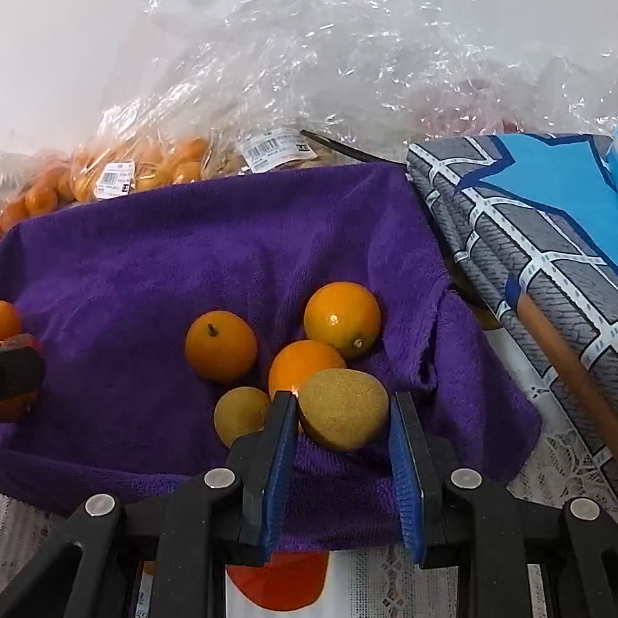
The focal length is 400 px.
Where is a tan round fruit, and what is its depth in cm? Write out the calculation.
Position in the image: (343, 406)
Edges: (299, 410), (388, 410)
Apparent span = 388 - 299 = 89 px
Actual span ≈ 2.6 cm
Depth = focal length × actual span / apparent span = 400 × 2.6 / 89 = 11.7 cm
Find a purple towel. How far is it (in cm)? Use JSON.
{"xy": [111, 284], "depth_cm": 23.3}
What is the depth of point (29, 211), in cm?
32.5
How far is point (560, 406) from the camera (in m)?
0.147
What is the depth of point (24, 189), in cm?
31.6
